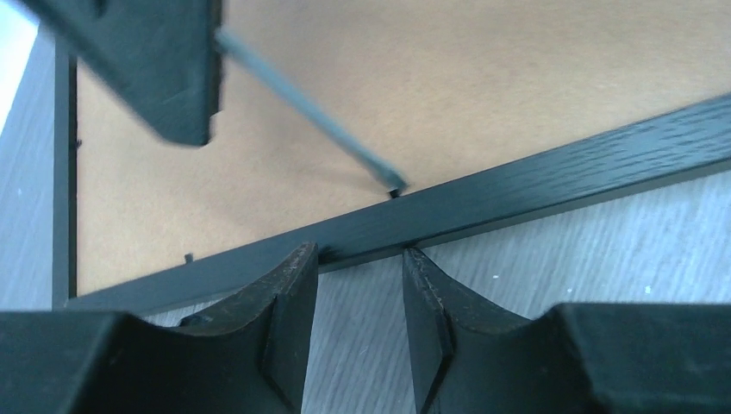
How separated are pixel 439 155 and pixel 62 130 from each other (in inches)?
10.28

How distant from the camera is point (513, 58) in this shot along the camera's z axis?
0.138 metres

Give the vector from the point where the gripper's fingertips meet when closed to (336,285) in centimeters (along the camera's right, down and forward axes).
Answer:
(-1.1, 1.8, 2.5)

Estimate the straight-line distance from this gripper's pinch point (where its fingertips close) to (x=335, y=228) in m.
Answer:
0.014

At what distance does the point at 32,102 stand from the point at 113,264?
227 mm

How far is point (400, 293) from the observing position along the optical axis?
0.528 ft

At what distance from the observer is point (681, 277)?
12.1cm

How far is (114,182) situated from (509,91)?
0.741 ft

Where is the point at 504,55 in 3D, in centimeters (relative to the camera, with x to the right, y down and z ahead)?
(5.2, -5.8, 13.9)

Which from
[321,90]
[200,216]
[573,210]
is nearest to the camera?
[573,210]

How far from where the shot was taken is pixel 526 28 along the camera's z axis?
137mm

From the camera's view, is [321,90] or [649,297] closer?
[649,297]

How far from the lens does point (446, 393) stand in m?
0.070

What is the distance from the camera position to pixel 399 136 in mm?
151

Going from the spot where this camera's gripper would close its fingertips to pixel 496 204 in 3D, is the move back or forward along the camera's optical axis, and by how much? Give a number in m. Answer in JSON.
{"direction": "back", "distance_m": 0.023}

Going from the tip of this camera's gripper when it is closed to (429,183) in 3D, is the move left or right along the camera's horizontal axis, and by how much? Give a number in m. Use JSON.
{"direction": "right", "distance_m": 0.027}

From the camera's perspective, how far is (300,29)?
0.182 meters

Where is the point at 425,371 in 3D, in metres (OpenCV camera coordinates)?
(0.015, 0.040, 0.092)

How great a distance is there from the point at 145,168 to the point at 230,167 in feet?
0.217

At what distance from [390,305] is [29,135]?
0.358 m

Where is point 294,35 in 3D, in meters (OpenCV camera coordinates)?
(-0.035, -0.086, 0.183)

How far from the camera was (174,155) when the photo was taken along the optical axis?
0.206 m

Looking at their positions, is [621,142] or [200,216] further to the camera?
[200,216]

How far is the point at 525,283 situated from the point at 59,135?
0.303m

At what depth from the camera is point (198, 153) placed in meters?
0.199

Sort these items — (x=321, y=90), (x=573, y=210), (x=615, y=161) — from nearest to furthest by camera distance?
1. (x=615, y=161)
2. (x=573, y=210)
3. (x=321, y=90)

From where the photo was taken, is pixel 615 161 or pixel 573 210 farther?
pixel 573 210
